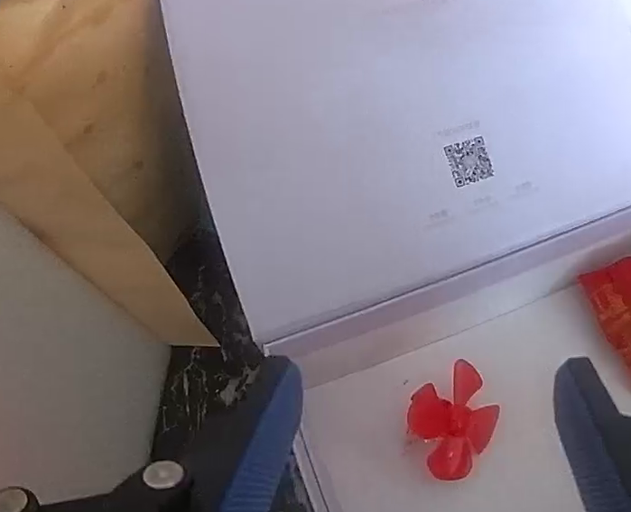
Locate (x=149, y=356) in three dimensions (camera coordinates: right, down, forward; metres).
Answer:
(-0.091, 0.054, 0.287)

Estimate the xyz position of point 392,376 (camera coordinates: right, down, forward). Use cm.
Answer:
(3.7, 6.0, 27.1)

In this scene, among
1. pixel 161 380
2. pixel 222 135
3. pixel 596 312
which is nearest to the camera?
pixel 222 135

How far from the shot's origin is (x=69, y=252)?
0.237 meters

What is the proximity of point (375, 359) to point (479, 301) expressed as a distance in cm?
5.9

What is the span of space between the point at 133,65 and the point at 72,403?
6.15 inches

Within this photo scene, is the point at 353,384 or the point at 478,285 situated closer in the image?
the point at 478,285

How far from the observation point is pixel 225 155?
231mm

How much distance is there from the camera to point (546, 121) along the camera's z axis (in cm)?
23.2

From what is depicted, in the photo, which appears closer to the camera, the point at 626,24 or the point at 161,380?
the point at 626,24

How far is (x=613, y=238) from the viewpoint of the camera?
0.822 feet

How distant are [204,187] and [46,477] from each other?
0.481ft

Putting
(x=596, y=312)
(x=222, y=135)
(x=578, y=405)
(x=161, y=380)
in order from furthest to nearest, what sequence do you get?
(x=161, y=380) → (x=596, y=312) → (x=222, y=135) → (x=578, y=405)

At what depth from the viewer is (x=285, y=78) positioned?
0.232 metres

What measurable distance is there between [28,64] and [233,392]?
0.186 metres

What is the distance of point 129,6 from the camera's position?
0.225 metres

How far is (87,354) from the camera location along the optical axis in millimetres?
247

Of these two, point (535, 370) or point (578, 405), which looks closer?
point (578, 405)

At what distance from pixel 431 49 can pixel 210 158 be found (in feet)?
0.357

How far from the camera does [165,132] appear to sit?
0.275 metres

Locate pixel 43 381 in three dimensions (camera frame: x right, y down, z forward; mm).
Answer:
(-122, 56, 220)

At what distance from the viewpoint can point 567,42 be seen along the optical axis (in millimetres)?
233

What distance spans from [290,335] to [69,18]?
16.5 centimetres
